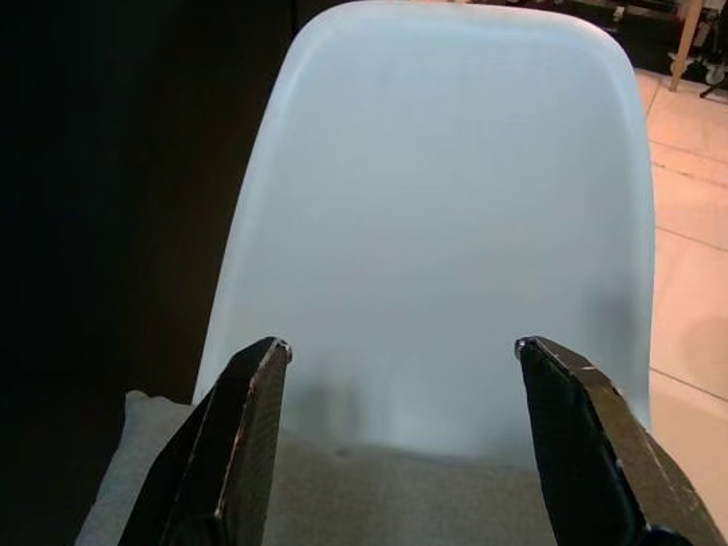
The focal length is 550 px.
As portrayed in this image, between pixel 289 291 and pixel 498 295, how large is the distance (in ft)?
0.542

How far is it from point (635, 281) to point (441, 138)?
0.178 m

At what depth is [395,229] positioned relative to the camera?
17.15 inches

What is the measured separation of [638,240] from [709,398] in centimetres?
81.8

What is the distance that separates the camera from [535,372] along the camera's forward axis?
10.6cm

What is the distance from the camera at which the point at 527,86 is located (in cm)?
40.6

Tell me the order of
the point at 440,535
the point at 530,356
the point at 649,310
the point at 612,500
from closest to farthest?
the point at 612,500
the point at 530,356
the point at 440,535
the point at 649,310

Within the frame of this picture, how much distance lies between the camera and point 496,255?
0.429 m

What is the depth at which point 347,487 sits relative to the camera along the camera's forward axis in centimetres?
35.6

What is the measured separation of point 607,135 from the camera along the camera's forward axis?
1.328ft

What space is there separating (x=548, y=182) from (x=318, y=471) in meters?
0.261

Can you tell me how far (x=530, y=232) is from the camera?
0.422m

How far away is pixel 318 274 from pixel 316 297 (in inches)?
0.75

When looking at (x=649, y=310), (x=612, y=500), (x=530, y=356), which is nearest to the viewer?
(x=612, y=500)

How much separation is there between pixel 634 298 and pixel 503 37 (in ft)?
0.698

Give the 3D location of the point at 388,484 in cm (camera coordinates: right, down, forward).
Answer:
(1.6, 13.7, 36.0)

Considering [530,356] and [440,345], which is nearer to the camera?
[530,356]

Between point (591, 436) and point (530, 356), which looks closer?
point (591, 436)

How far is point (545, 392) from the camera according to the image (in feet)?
0.325

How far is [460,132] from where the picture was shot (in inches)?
16.42

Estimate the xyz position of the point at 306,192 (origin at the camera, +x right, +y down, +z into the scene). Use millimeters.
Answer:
(-44, -62, 438)

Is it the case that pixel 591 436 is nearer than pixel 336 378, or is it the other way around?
pixel 591 436

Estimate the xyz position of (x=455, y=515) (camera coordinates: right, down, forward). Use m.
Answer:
(0.057, 0.152, 0.349)
